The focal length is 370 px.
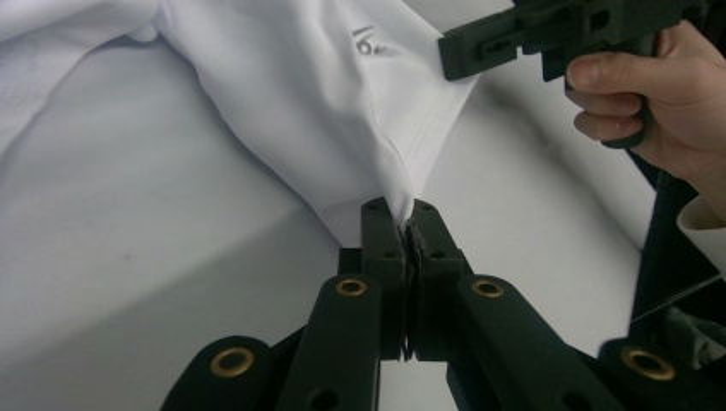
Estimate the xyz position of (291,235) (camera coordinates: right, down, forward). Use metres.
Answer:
(-0.024, 0.010, 0.123)

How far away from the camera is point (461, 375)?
2.74 inches

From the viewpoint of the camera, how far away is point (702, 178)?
23.9 centimetres

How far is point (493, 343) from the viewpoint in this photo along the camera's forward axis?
0.057m

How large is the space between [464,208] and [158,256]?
137mm

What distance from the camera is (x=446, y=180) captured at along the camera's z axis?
18.7 centimetres

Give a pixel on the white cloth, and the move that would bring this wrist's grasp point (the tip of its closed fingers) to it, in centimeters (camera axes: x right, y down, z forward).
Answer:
(300,110), offset (-2.9, -3.7, 0.2)

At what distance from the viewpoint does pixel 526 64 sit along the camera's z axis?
34.0cm

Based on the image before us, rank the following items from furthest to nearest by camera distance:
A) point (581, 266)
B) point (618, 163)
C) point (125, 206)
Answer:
point (618, 163) > point (581, 266) > point (125, 206)

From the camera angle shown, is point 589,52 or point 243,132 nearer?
point 243,132

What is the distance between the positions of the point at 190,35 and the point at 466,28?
0.146 meters

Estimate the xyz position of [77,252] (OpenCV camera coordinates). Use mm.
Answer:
(-67, 11, 87)

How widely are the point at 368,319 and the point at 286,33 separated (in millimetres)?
91

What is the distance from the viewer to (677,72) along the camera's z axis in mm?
193

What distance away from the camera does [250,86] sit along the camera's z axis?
114 millimetres

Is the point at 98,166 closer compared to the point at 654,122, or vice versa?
the point at 98,166

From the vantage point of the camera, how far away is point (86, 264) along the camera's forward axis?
0.087m

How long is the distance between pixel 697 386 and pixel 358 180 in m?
0.086
